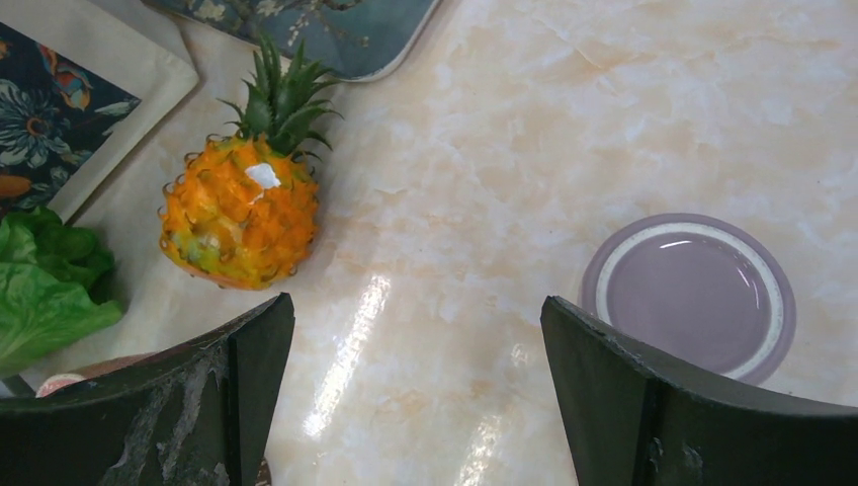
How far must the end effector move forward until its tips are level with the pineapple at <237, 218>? Approximately 10.9 centimetres.
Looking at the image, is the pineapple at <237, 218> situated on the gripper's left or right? Left.
